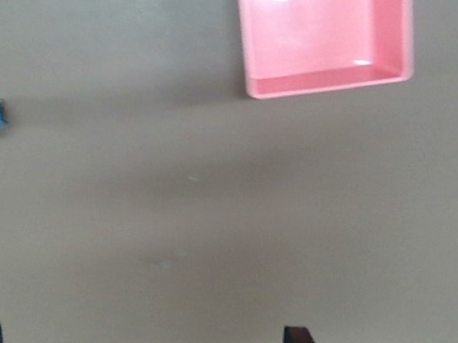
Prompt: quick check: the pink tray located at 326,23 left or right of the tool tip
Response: Right.

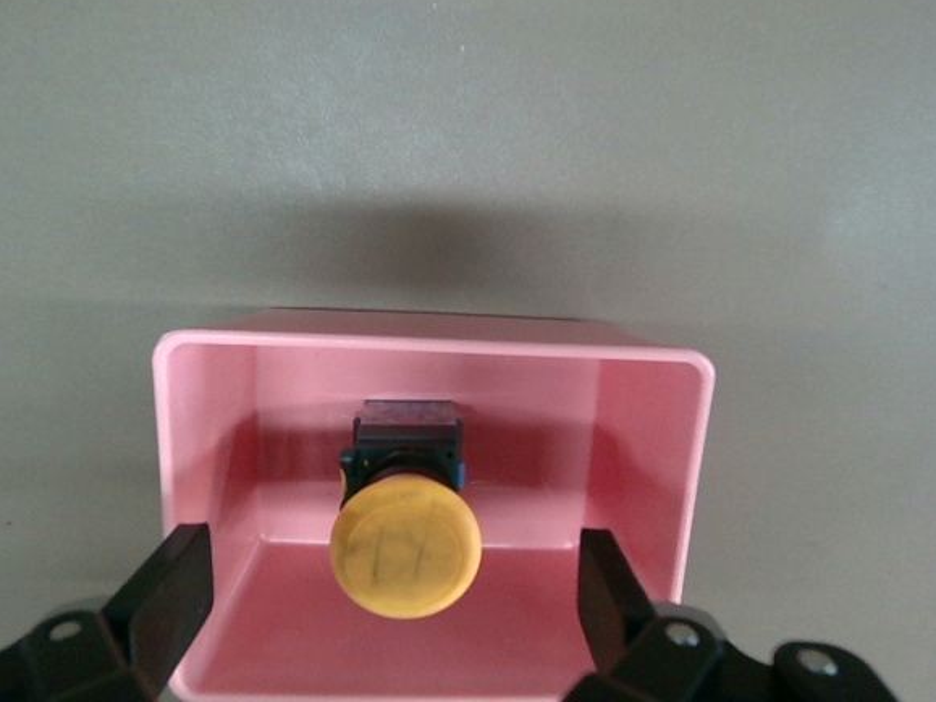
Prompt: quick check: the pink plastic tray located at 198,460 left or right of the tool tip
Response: Left.

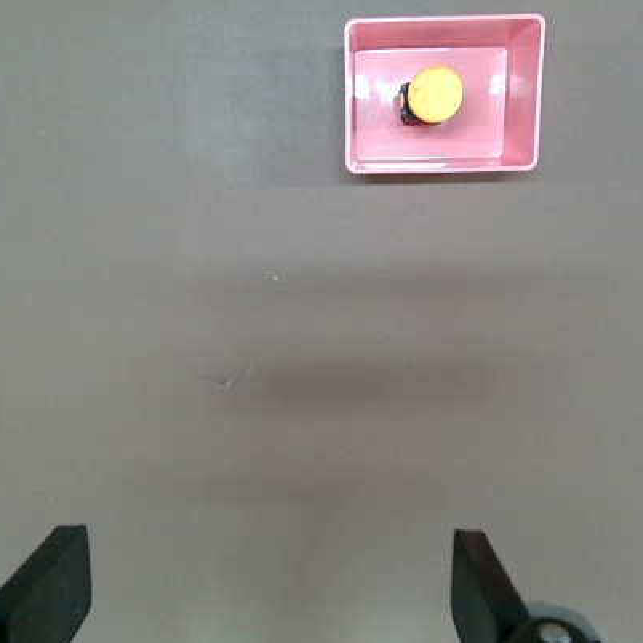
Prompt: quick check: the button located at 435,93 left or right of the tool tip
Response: Right.

